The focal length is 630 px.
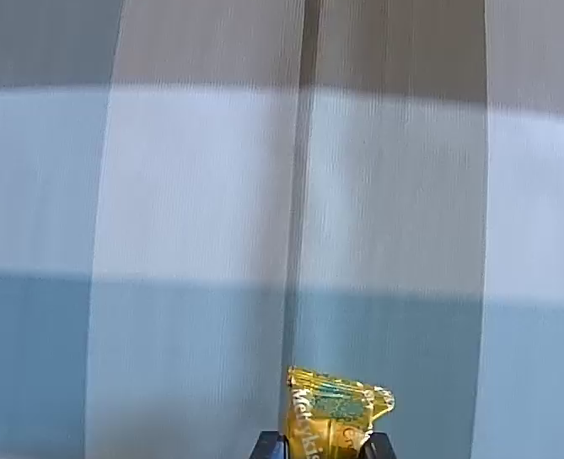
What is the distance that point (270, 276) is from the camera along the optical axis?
19.5 centimetres

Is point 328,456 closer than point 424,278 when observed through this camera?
Yes

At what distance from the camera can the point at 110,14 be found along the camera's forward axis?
8.22 inches

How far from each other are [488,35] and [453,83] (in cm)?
2.4

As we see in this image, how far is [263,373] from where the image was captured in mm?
191

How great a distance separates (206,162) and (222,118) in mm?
15

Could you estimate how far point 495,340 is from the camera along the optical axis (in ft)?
0.625

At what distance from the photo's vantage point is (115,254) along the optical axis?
0.649 feet

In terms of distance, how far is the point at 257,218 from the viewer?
19.8 cm

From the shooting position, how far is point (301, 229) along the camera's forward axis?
0.645 ft

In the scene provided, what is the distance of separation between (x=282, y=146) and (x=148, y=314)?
68mm

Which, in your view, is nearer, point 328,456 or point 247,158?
point 328,456

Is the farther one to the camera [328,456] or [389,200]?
[389,200]

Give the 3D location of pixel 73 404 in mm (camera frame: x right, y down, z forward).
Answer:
(-69, 56, 192)

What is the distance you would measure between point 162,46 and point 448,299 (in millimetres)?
127

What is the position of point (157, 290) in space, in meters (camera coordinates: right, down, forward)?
(-0.040, 0.019, 0.196)

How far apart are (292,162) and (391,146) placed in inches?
1.26

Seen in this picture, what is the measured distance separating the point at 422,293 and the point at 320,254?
1.35 inches

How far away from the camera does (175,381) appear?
19.2 centimetres

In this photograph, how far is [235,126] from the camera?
0.662 ft

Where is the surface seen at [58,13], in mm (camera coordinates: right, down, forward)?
(-82, -80, 210)
